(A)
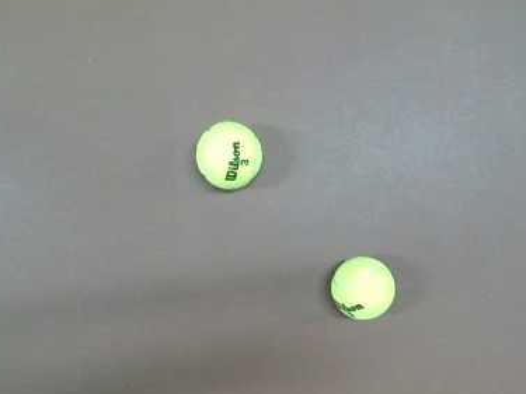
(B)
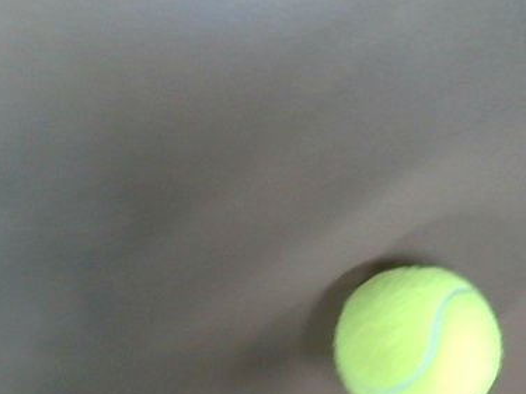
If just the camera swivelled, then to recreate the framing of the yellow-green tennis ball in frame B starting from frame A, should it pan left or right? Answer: left
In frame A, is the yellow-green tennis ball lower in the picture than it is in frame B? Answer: no
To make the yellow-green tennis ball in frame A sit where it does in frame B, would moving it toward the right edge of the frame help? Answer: yes
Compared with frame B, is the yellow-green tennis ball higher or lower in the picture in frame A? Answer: higher
